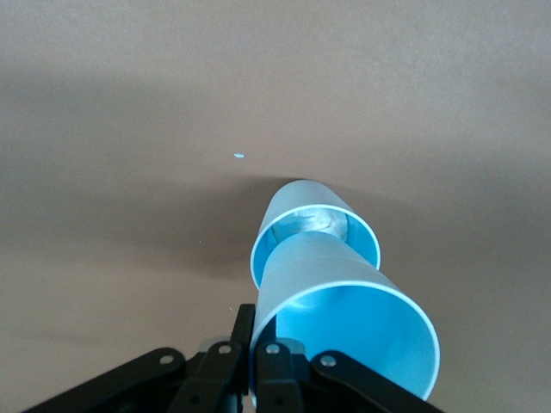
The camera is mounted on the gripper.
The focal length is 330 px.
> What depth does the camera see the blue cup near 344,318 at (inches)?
~7.8 inches.
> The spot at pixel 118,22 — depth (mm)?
~218 millimetres.
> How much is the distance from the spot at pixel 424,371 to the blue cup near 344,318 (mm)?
~63 millimetres.
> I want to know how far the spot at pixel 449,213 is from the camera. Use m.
~0.271 metres.
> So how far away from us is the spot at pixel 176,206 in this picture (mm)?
~267 millimetres.
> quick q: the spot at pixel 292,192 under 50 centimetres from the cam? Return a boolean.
True
